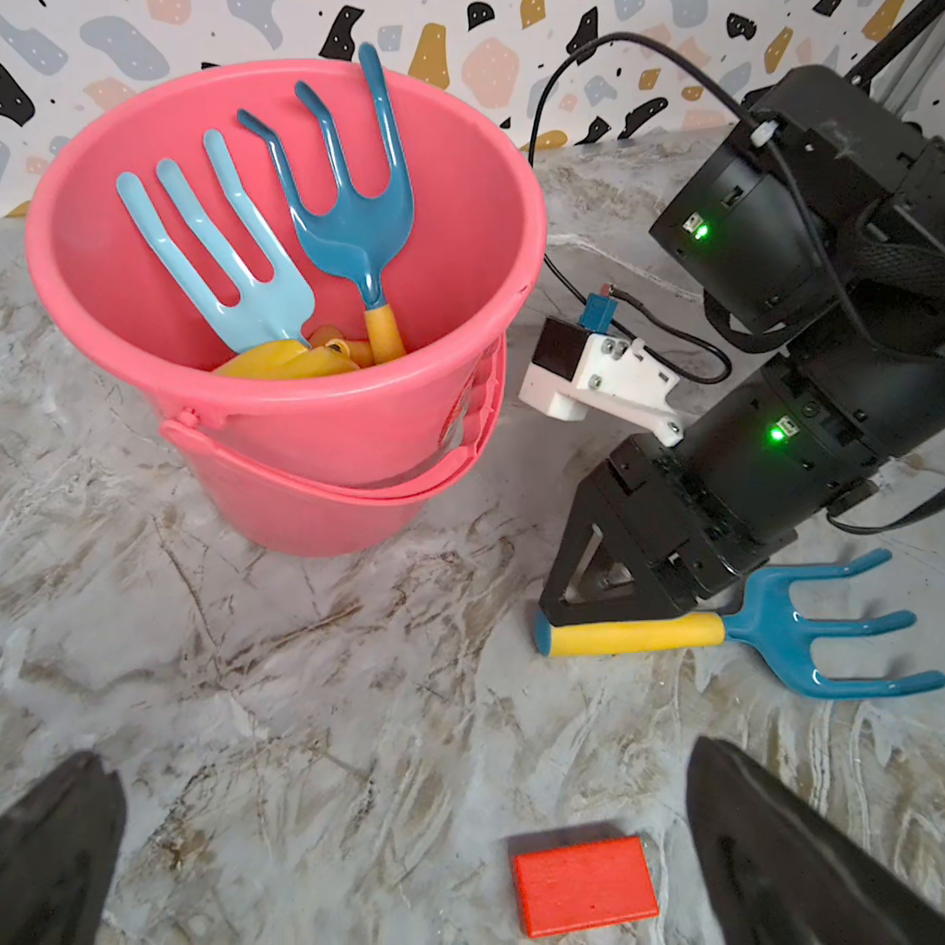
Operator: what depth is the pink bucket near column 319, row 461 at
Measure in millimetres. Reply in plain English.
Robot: 225 mm, roughly.
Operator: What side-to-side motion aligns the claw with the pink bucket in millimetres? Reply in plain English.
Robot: Estimate: 33 mm left.
